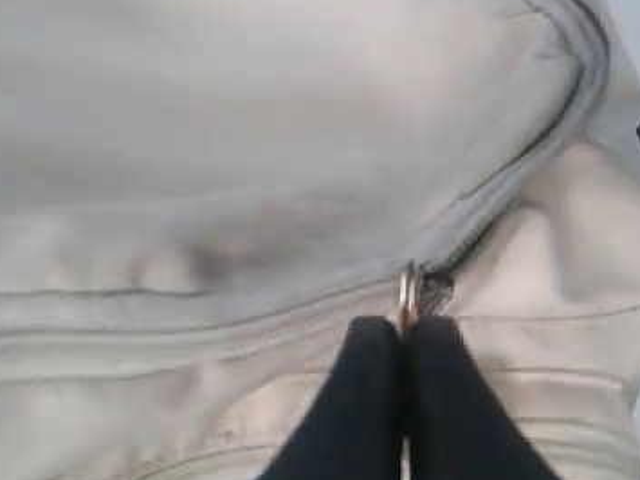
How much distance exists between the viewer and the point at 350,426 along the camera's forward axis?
0.090 metres

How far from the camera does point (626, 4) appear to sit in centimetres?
54.2

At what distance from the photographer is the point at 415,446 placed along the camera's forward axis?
3.71 inches

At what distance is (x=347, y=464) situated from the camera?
0.274 ft
